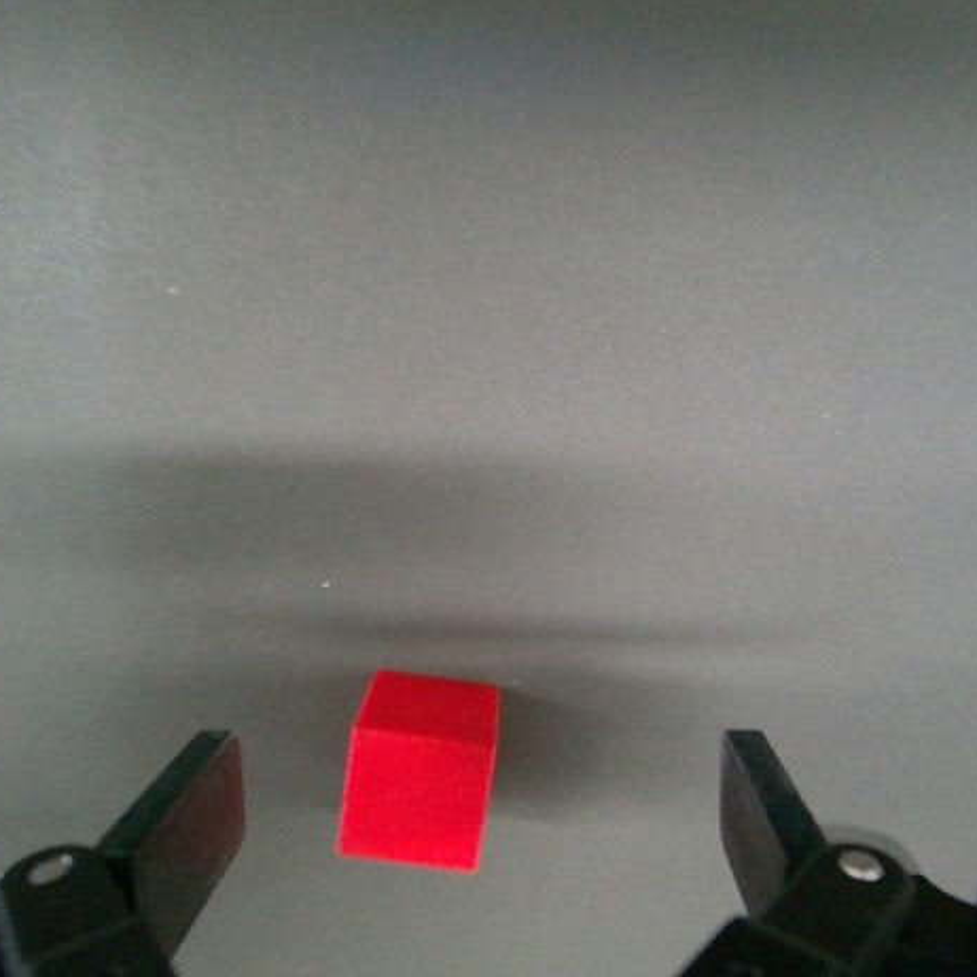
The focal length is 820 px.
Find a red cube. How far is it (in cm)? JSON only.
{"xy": [424, 732], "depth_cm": 20.1}
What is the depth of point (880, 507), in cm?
22.8
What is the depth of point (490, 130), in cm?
21.0
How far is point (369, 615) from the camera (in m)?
0.231
